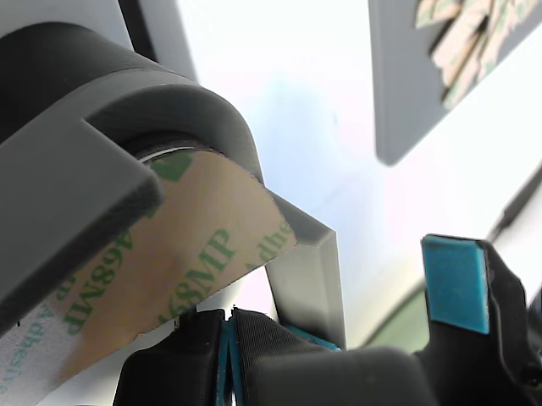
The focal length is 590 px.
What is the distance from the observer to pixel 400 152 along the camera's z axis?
386 millimetres

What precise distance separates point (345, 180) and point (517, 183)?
397mm

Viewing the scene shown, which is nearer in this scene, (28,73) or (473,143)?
(28,73)

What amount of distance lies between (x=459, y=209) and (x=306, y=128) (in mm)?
290

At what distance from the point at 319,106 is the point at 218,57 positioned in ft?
0.264

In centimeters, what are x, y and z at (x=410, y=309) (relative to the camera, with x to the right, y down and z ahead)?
(12.9, 9.2, 56.1)

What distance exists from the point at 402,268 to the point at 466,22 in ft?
0.755

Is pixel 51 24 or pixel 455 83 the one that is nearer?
pixel 51 24

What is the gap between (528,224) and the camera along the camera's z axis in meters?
0.722

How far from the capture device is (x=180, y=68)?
0.220 metres

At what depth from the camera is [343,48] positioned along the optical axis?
0.285 metres

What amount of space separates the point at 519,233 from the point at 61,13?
698 millimetres

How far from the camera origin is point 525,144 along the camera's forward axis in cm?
61.5

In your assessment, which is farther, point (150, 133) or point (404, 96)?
point (404, 96)

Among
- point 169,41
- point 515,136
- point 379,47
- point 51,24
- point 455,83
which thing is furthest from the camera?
point 515,136

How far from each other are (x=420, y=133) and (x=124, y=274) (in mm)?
321

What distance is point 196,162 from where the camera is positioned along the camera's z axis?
4.18 inches

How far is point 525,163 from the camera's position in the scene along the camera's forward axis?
65.2cm

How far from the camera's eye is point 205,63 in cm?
22.7

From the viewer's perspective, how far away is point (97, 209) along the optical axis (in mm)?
77

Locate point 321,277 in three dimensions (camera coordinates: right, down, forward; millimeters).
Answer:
(9, 14, 134)

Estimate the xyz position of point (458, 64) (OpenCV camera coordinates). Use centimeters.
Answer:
(12.5, -10.7, 38.0)

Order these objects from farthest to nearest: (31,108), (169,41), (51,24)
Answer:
1. (169,41)
2. (51,24)
3. (31,108)
